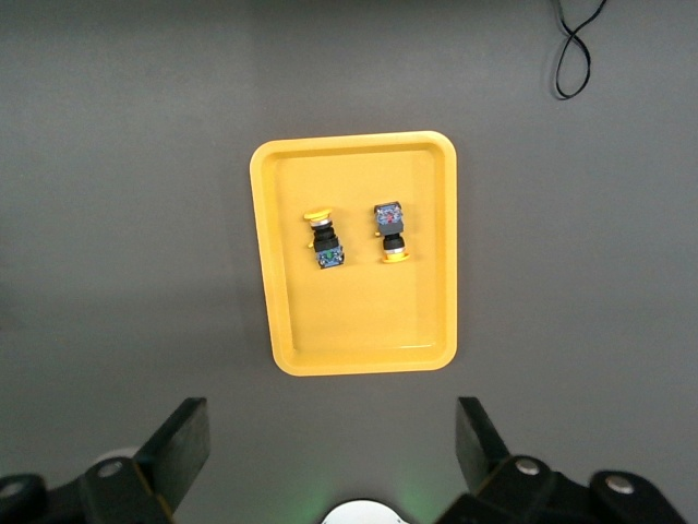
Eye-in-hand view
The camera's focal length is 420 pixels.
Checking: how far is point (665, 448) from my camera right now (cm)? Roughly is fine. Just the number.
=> 67
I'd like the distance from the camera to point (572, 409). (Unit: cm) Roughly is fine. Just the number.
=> 65
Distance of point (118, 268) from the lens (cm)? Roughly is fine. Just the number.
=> 61
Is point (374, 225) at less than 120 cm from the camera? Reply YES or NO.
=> YES.
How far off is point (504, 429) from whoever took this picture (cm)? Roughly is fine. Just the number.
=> 67
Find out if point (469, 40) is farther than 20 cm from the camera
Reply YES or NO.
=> YES.
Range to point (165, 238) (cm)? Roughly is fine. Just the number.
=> 60
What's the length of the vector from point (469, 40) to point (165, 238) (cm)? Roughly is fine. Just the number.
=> 48
